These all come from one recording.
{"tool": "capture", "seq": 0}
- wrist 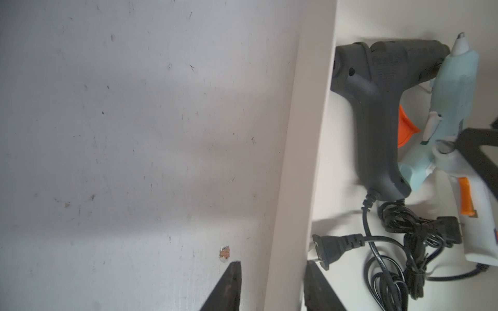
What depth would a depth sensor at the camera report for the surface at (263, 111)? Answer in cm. 16.6 cm
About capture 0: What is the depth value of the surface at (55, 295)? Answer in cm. 11.7 cm
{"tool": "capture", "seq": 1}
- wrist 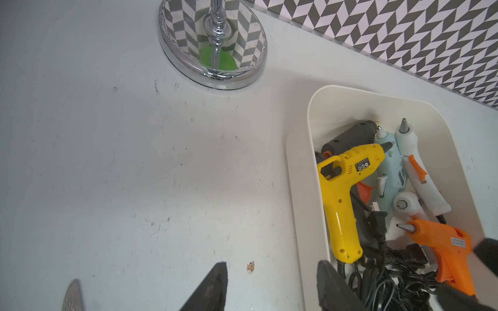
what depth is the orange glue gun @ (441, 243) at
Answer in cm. 20.8 cm
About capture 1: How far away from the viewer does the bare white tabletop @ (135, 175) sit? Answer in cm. 19.0 cm
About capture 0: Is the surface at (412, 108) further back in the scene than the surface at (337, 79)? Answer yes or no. Yes
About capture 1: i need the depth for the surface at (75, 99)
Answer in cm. 19.2 cm
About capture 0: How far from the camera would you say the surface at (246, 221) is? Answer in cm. 15.6 cm
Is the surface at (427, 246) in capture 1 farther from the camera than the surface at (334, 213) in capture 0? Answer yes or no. Yes
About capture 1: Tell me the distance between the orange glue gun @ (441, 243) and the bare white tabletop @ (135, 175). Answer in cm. 36.4 cm
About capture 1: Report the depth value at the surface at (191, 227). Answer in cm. 19.4 cm
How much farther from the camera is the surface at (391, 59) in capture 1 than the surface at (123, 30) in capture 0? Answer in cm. 28.9 cm
